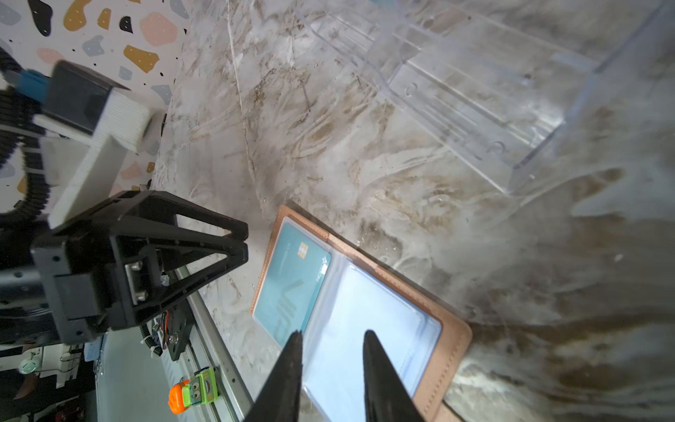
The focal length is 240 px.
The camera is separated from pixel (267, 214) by 0.233 m.
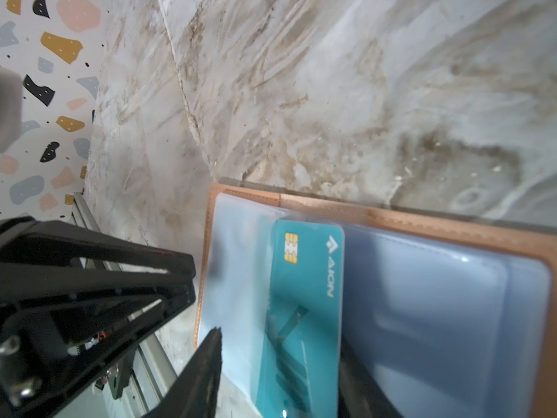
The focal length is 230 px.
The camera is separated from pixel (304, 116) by 0.116 m.
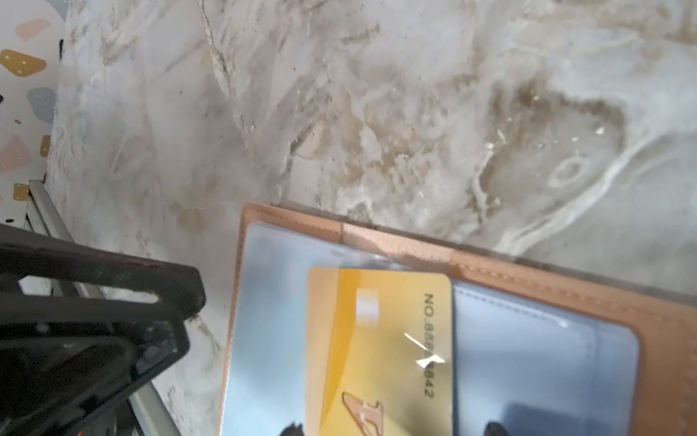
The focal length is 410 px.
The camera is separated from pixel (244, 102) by 0.194 m.
